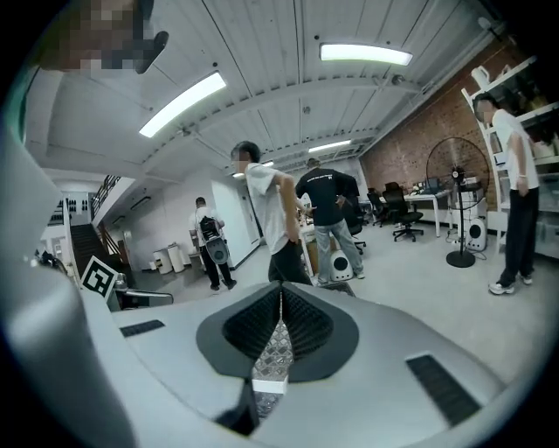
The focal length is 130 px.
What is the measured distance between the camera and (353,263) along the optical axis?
1.546 metres

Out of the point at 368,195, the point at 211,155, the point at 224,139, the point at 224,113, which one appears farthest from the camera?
the point at 368,195

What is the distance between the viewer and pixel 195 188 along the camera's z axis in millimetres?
3251

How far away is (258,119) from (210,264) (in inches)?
114.37

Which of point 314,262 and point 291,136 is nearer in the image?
point 314,262

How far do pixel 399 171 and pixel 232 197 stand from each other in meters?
5.187

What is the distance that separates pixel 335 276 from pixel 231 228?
305.9 centimetres

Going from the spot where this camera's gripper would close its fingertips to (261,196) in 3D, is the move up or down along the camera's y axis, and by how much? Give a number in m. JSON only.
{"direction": "up", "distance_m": 0.202}

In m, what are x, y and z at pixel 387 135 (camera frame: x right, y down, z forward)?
(3.007, -2.412, 2.799)

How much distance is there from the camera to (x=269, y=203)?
0.850 m

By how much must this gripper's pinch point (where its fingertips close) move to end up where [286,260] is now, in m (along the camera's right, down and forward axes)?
(0.031, 0.223, 0.760)

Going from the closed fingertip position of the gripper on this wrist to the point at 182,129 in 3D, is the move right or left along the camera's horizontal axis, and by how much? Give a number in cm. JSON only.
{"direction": "left", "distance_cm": 140.3}

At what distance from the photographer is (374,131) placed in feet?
10.391

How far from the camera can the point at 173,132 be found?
5.464 feet

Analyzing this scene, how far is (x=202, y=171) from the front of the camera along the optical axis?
321.6 cm

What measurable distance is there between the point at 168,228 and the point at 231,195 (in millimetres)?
2372

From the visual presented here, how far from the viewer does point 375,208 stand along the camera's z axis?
358.4 centimetres

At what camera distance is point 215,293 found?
7.079ft

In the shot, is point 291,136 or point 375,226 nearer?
point 291,136

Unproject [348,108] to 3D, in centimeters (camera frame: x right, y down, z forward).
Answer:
(145.3, -241.3, 220.1)

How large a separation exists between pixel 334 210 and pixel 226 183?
3.727m

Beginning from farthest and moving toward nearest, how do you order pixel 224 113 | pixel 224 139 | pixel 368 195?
pixel 368 195 > pixel 224 139 > pixel 224 113

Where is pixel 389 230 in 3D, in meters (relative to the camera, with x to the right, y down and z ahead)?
(2.795, 0.292, 2.870)

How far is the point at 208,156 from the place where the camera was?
2875mm

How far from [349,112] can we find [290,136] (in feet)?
5.070

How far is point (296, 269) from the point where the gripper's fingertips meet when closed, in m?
0.848

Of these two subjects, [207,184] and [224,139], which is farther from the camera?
[207,184]
